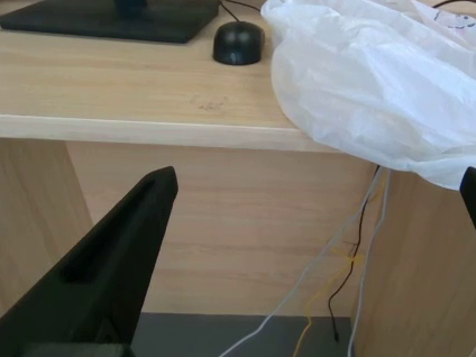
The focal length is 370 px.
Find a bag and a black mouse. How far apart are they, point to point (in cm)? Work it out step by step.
Bag: at (442, 85), depth ≈ 20.8 cm
Black mouse: at (236, 43), depth ≈ 36.0 cm
Difference in the image plane ≈ 16.7 cm
Depth difference = 36.0 − 20.8 = 15.2 cm
Distance = √(difference in the image plane² + depth difference²) = √(16.7² + 15.2²) = 22.6 cm
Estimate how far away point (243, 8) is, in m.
0.569
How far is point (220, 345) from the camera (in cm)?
104.6
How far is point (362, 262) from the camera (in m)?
0.971
